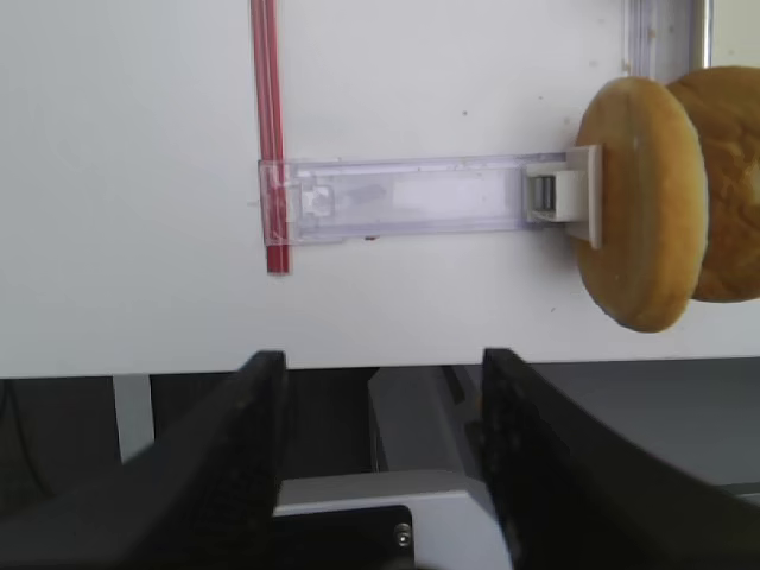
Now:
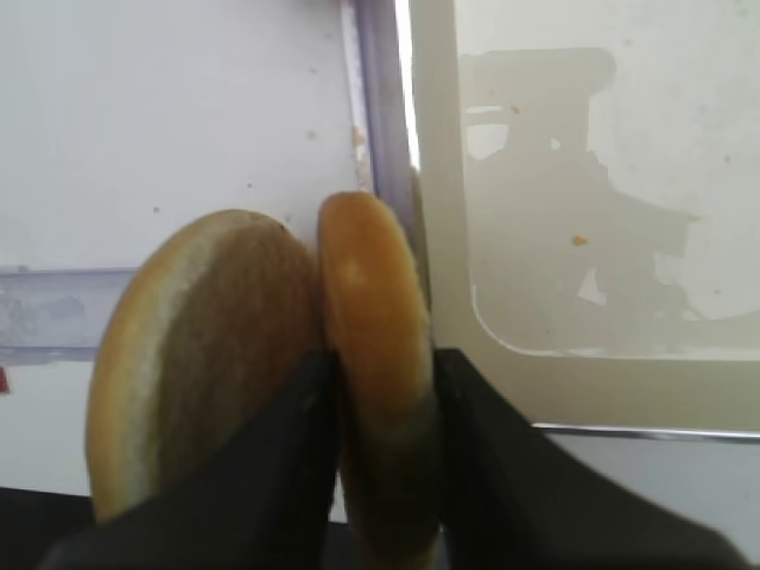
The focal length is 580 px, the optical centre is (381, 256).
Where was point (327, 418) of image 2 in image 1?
on the gripper
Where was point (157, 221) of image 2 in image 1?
[465, 122]
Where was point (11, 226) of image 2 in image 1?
[336, 125]
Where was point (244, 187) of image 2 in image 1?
[538, 97]
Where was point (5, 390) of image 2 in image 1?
[287, 271]
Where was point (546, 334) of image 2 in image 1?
hidden
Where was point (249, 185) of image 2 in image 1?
[542, 97]
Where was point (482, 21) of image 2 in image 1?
out of view
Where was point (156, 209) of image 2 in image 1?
[466, 113]
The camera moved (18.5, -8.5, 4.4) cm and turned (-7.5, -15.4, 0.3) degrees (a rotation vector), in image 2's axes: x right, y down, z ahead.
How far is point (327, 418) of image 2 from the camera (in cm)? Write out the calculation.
Same point in image 1: it moves with the camera, so can't triangulate
Estimated depth ≈ 10.3 cm
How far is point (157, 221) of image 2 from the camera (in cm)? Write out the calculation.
Same point in image 1: (465, 122)
Lens distortion: small
Without the rotation = (465, 122) rotated by (7.5, 15.4, -0.3) degrees = (642, 23)
Parallax in x = 642 − 157 = 485 px
Pixels from centre = 642 − 381 = 261 px
Depth = (focal length × move right − pixels from centre × move ahead) / parallax = (580 × 18.5 − 261 × 4.4) / 485 = (10730 − 1148.4) / 485 = 9581.6 / 485 = 19.8 cm
